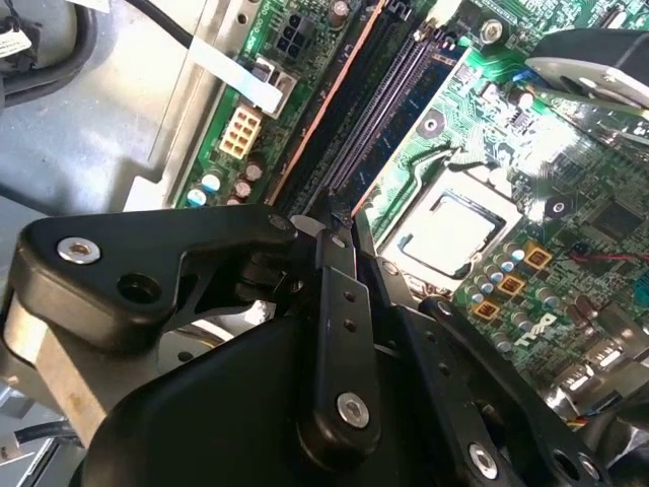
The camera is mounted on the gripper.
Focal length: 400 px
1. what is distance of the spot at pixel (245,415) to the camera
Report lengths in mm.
Roughly 62mm from the viewpoint.
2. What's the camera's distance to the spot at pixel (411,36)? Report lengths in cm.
Depth: 14.4cm.
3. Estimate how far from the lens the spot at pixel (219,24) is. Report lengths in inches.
I'd say 6.4in.
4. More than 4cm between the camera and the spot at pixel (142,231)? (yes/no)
Yes.
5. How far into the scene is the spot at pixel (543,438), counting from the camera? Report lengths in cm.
Somewhere near 8.1cm.
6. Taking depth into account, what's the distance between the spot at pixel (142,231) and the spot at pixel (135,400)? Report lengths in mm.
Around 37mm, point to point.
